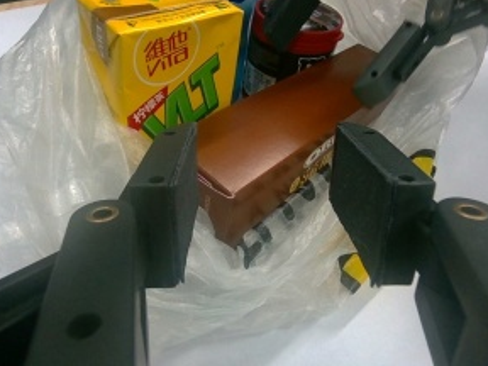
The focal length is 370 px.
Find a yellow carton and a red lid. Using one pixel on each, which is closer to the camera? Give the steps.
Yellow carton: at (158, 31), depth ≈ 15.1 cm
Red lid: at (321, 33), depth ≈ 24.5 cm
Comparison: 15.1 < 24.5
Answer: yellow carton
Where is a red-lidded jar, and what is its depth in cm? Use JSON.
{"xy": [273, 65], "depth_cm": 26.0}
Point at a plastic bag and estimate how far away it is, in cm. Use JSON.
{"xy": [48, 158], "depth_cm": 13.2}
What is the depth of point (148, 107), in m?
0.172
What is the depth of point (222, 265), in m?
0.146
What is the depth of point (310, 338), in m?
0.173
